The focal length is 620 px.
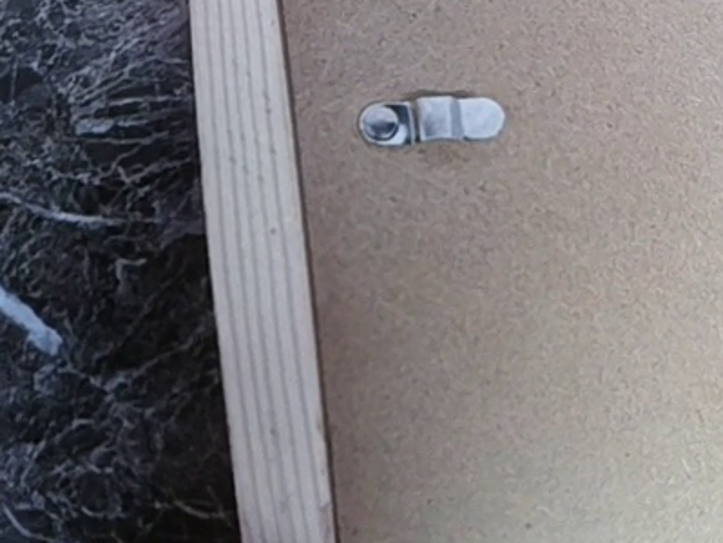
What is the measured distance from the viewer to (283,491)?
88mm

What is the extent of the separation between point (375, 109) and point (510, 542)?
0.264ft

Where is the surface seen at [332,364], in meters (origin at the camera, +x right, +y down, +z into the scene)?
(-0.005, 0.015, 0.102)

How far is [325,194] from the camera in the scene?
0.104 meters

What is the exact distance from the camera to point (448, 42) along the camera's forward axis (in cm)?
10.9

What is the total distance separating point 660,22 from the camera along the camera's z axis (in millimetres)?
115

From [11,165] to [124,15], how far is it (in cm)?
3.7

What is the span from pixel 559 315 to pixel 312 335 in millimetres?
45

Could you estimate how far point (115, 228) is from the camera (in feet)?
0.349

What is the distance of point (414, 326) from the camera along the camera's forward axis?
0.104m

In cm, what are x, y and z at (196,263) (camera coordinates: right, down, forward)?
(-2.9, -0.2, 10.8)

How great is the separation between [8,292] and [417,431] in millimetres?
78

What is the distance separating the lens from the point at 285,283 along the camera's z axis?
0.092m

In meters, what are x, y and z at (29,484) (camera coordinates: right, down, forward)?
(-0.061, 0.040, 0.099)

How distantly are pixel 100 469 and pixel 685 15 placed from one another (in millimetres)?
151

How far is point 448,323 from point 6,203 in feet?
0.275

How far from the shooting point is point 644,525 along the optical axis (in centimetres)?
10.7

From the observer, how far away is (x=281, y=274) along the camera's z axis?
92 mm
